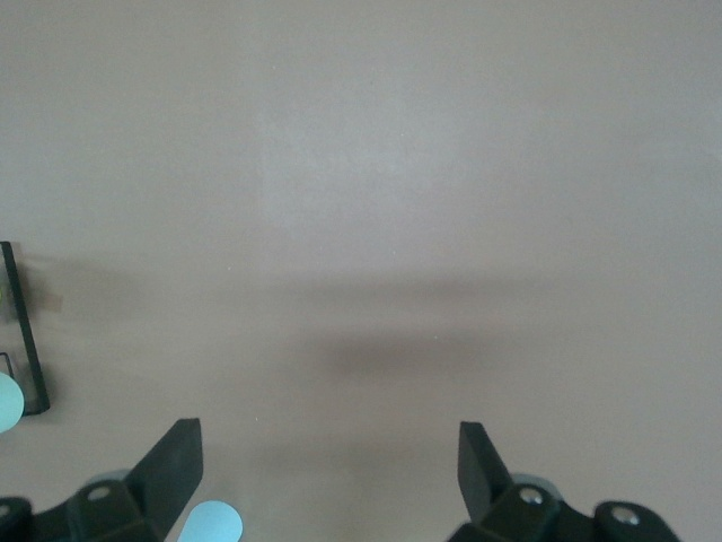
Q: Does the gap between the lens and point (669, 125) exceed 30 in?
A: no
Q: What is the distance between the camera and point (129, 312), in inches?
A: 21.8 in
Q: Distance of point (574, 105) from the lens, in inches?
A: 19.9 in
Q: From where this photo was taken, how far away is point (555, 253), in inches?
A: 20.8 in
Q: So how far is point (239, 166) from point (129, 312), in inches?
A: 9.2 in
Q: If I'm looking through this camera, how far away is point (575, 157), in inches?
A: 20.2 in
Q: Camera distance of point (239, 166), in inches?
A: 20.7 in
